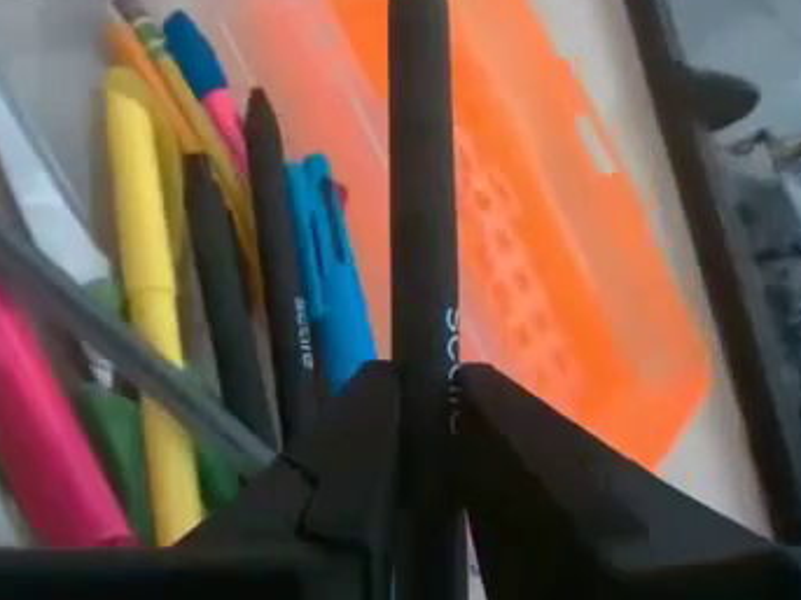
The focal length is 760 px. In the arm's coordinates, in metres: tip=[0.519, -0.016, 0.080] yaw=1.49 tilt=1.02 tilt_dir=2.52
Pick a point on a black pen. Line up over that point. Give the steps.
Black pen: at (416, 211)
Going straight down, the gripper lands at: (184, 464)
Error right in the picture ~ -0.013 m (as if seen from straight overhead; perspective puts the point's pixel right of the landing spot)
Error up in the picture ~ 0.020 m
Picture right, in the arm's axes = (cos(yaw), sin(yaw)) = (cos(1.49), sin(1.49)) = (0.081, 0.997)
Picture up, in the arm's axes = (-sin(yaw), cos(yaw)) = (-0.997, 0.081)
Move = error right * picture right + error up * picture up = -0.013 * (0.081, 0.997) + 0.020 * (-0.997, 0.081) = (-0.021, -0.011) m
Goal = tip + move = (0.519, -0.016) + (-0.021, -0.011) = (0.498, -0.027) m
Distance to move = sqrt((-0.021)**2 + (-0.011)**2) = 0.024 m
Already lined up (within 0.02 m)? 0.024 >= 0.02, so no
